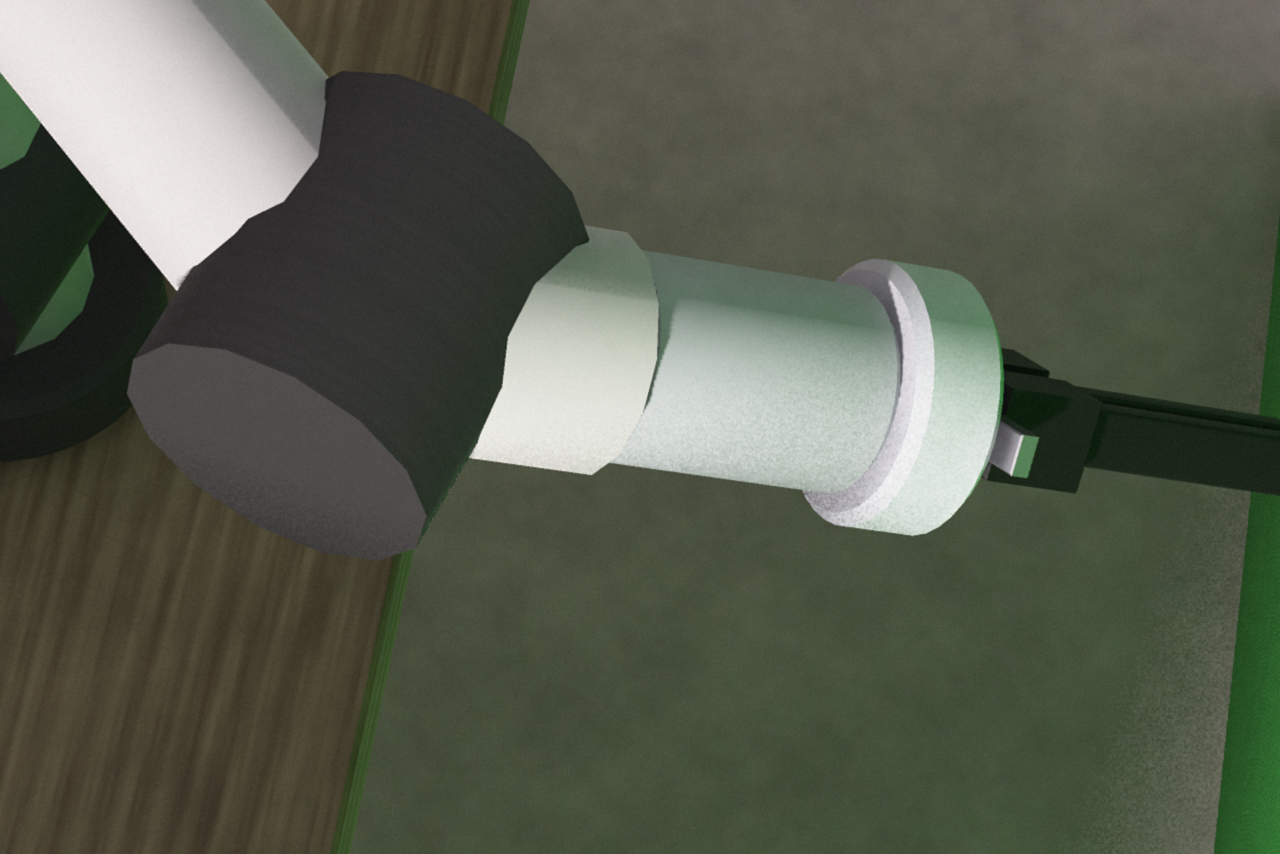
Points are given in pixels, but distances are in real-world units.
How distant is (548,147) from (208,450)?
1.642m

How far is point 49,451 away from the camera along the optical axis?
1641mm

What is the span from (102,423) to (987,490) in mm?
1135

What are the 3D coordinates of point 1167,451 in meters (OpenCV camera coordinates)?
(0.148, 0.007, 1.327)

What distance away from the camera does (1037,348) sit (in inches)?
108.74

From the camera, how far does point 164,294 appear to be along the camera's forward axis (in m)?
1.658

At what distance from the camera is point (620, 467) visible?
2722 millimetres

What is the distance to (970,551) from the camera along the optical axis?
268.9 centimetres

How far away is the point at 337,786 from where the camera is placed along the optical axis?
1.577 m

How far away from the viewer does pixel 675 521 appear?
2.703 m

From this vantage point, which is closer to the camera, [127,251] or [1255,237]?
[127,251]

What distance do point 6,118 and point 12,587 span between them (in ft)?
0.570

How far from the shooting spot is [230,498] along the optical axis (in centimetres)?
122.8

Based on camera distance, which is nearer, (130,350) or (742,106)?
(130,350)

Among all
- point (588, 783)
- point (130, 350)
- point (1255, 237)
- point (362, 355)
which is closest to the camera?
point (362, 355)

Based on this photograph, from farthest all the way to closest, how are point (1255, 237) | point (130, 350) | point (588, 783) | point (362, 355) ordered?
point (1255, 237) → point (588, 783) → point (130, 350) → point (362, 355)

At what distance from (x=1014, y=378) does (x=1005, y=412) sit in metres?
0.016

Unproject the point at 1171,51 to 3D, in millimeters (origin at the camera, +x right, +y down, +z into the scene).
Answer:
(324, -229, 2875)

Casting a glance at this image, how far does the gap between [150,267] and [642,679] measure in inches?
40.75

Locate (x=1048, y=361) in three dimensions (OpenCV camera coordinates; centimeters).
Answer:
(23.8, -3.8, 275.7)

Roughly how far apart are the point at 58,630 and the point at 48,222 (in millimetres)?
145

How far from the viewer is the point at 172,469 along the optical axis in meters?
1.643

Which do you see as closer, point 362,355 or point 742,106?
point 362,355
